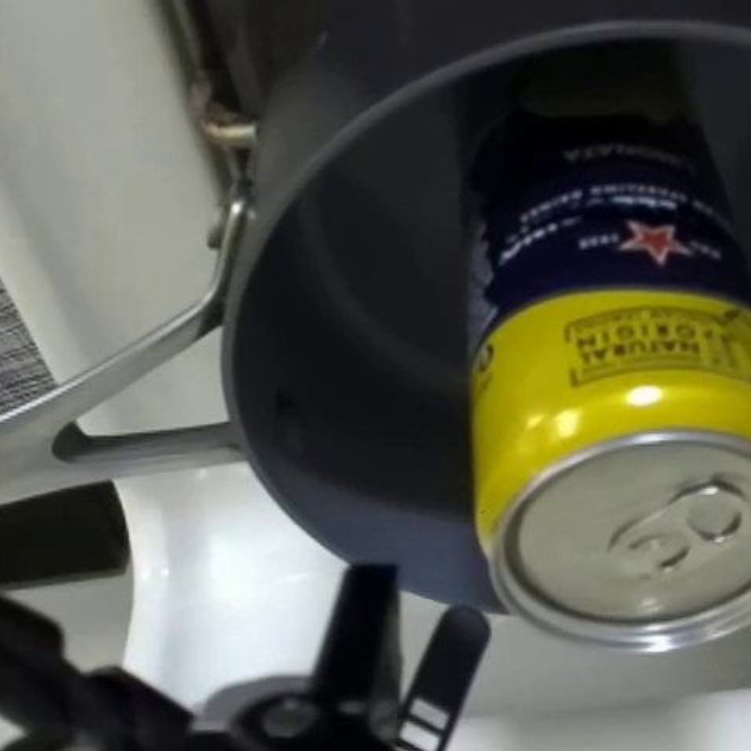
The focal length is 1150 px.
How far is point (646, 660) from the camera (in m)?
0.401
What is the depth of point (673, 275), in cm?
18.3
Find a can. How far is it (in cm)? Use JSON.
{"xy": [641, 360], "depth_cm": 17.0}
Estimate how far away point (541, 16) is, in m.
0.199
